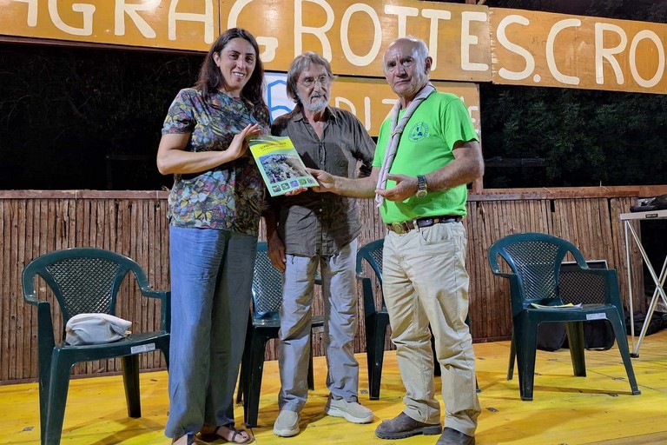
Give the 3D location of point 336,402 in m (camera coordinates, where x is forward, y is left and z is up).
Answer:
(2.79, -0.02, -0.97)

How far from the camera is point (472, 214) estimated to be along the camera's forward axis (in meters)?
4.89

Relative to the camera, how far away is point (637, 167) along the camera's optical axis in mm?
10547

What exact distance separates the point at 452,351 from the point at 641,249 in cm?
276

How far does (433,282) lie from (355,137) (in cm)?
105

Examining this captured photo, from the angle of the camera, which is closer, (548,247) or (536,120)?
(548,247)

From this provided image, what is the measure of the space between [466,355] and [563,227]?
3.35 metres

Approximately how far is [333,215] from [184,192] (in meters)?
0.78

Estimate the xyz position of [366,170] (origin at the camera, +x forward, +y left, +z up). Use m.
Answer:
(3.04, -0.20, 0.30)

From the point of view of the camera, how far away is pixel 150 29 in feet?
13.4

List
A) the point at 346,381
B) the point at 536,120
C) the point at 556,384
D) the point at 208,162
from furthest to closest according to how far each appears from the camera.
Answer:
the point at 536,120
the point at 556,384
the point at 346,381
the point at 208,162

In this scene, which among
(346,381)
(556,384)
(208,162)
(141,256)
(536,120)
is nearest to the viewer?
(208,162)

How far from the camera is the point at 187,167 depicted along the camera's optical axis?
2242 mm

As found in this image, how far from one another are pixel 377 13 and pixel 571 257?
2904mm

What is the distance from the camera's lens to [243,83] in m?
2.42

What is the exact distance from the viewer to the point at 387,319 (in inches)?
128

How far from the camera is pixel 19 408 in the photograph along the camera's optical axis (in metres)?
3.20

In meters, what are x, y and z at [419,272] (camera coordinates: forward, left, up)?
(2.25, -0.37, -0.22)

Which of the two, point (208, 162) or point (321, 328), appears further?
point (321, 328)

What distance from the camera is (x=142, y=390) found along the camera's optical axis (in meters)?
3.55

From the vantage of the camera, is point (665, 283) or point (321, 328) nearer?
point (321, 328)

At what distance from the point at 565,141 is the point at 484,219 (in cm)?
658

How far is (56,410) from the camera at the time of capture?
2.37 m
